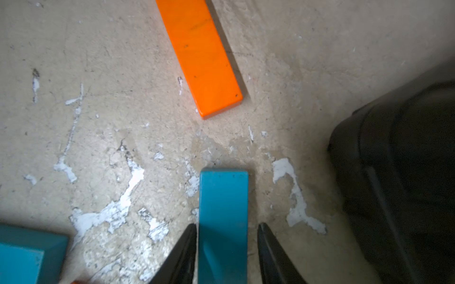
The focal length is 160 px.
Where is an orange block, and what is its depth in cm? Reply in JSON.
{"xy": [185, 15], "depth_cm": 9.8}
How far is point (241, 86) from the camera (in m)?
0.114
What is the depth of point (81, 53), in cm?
10.4
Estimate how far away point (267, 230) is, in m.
0.086
